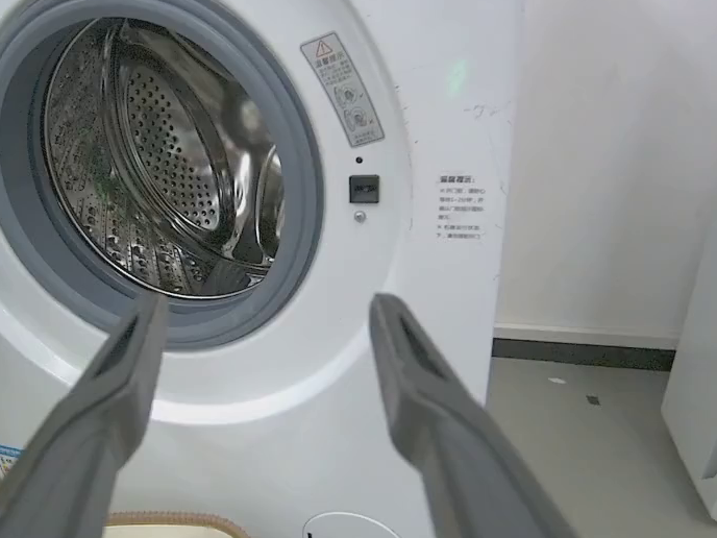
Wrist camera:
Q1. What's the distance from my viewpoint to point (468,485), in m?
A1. about 0.075 metres

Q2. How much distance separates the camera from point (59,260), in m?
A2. about 0.501 metres

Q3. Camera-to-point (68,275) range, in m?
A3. about 0.495 metres

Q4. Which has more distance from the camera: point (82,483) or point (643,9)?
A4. point (643,9)

